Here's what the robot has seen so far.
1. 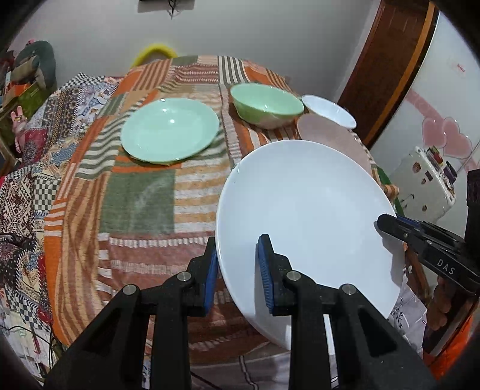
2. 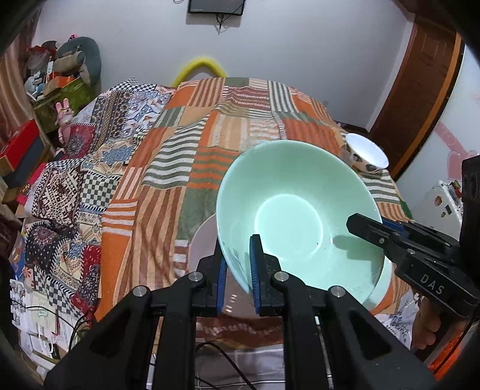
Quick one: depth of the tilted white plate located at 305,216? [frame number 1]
Maybe 5.8 inches.
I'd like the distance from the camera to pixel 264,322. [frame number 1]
3.4 inches or so.
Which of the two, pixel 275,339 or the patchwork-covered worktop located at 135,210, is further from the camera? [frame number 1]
Farther: the patchwork-covered worktop located at 135,210
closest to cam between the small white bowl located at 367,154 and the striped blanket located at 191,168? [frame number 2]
The striped blanket sits closer.
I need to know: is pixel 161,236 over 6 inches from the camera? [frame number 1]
yes
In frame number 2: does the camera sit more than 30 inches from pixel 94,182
no
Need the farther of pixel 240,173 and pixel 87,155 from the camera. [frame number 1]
My answer is pixel 87,155.
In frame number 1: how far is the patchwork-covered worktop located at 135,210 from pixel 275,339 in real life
Somewhere around 8.4 inches.
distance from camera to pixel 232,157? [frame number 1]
10.3 inches.
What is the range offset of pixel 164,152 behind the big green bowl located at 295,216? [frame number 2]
It's 8.9 inches deeper.
